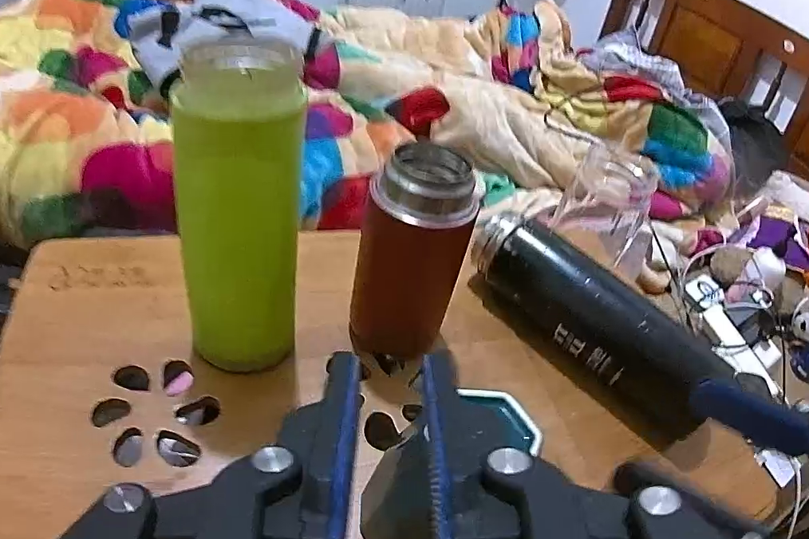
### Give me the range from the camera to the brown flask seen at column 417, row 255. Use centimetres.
Estimated at 25.7 centimetres.

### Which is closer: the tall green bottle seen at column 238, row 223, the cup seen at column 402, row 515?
The cup is the nearer one.

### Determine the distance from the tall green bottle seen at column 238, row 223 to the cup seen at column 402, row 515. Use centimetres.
Roughly 14.7 centimetres.

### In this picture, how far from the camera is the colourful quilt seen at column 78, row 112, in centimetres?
I'd estimate 48.2 centimetres.

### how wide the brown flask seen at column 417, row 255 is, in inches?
Around 2.3 inches, I'd say.

